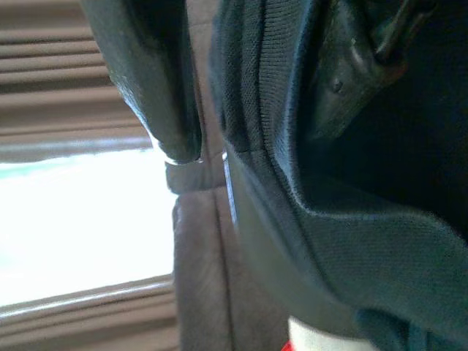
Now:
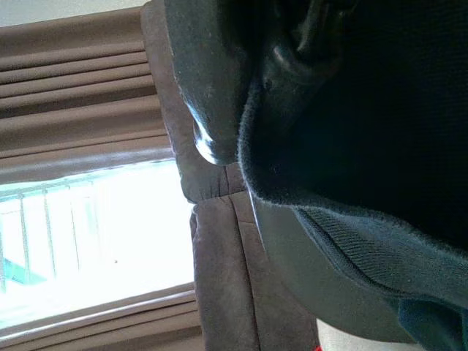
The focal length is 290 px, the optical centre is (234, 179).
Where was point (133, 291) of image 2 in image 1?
[110, 279]
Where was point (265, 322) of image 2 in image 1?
[240, 316]
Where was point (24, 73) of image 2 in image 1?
[7, 50]
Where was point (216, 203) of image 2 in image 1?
[199, 196]
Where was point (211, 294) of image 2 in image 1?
[189, 286]
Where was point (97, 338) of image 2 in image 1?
[71, 325]
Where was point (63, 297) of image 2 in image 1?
[38, 283]
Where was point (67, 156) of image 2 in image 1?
[49, 139]
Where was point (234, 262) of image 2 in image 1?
[213, 256]
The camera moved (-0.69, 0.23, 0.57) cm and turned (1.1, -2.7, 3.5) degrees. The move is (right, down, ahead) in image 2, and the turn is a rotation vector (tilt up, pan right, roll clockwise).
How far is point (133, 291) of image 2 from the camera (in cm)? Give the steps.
Same point in image 1: (110, 279)
Lens distortion: small
With the camera's turn undone = (110, 279) rotated by (-1.1, 2.7, -3.5) degrees = (131, 290)
Disparity in x = 131 - 133 = -2 px, too small to triangulate
Estimated depth ≈ 114.5 cm
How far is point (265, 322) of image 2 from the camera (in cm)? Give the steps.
Same point in image 1: (240, 316)
Lens distortion: small
With the camera's turn undone = (240, 316) rotated by (-1.1, 2.7, -3.5) degrees = (262, 322)
Disparity in x = 262 - 265 = -3 px, too small to triangulate
Estimated depth ≈ 81.6 cm
